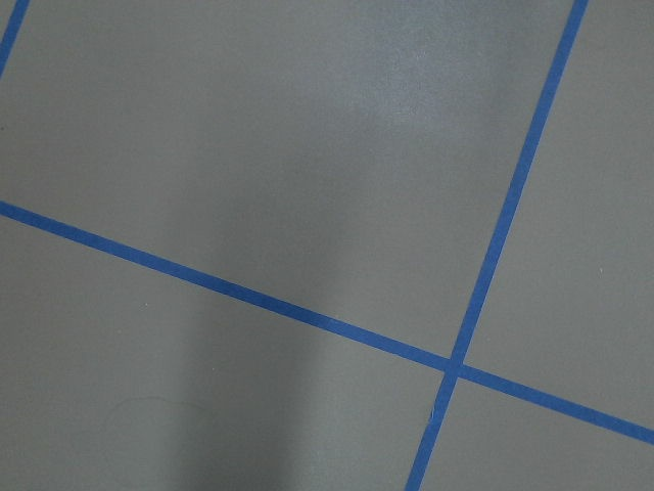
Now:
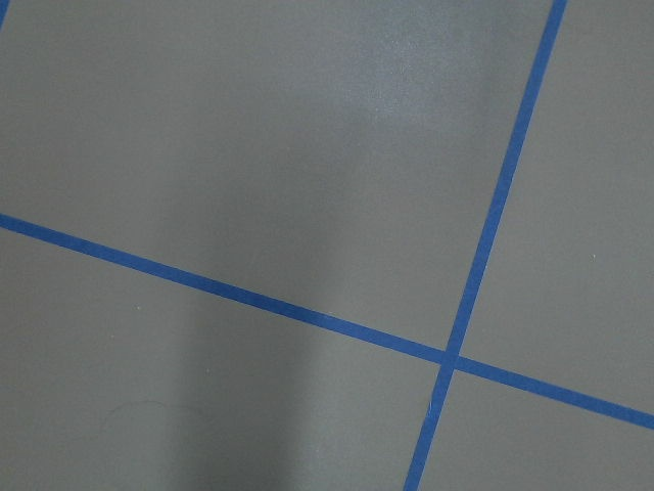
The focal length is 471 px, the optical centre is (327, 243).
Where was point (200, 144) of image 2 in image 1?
[214, 144]
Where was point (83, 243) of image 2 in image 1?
[93, 238]
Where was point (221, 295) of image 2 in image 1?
[228, 294]
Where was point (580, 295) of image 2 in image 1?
[586, 308]
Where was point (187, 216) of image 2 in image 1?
[198, 215]
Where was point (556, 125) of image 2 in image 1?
[567, 139]
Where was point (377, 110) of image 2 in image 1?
[391, 118]
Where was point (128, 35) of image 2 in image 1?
[146, 33]
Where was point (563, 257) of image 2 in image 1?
[570, 270]
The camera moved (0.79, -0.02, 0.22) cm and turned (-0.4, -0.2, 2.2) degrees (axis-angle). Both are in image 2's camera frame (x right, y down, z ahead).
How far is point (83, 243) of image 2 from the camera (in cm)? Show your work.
In image 1: (93, 238)
Lens distortion: small
Corrected for the turn = (93, 238) rotated by (0.4, 0.2, -2.2) degrees = (95, 244)
Parallax in x = 95 - 83 = 12 px
Pixels from centre = 95 - 327 = -232 px
Depth = (focal length · move right - pixels from centre · move ahead) / parallax = (471 · 0.79 - (-232) · 0.22) / 12 = (372.09 - (-51.04)) / 12 = 423.13 / 12 = 35.3 cm
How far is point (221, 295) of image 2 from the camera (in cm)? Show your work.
In image 1: (228, 294)
Lens distortion: small
Corrected for the turn = (228, 294) rotated by (0.4, 0.2, -2.2) degrees = (232, 294)
Parallax in x = 232 - 221 = 11 px
Pixels from centre = 232 - 327 = -95 px
Depth = (focal length · move right - pixels from centre · move ahead) / parallax = (471 · 0.79 - (-95) · 0.22) / 11 = (372.09 - (-20.9)) / 11 = 392.99 / 11 = 35.7 cm
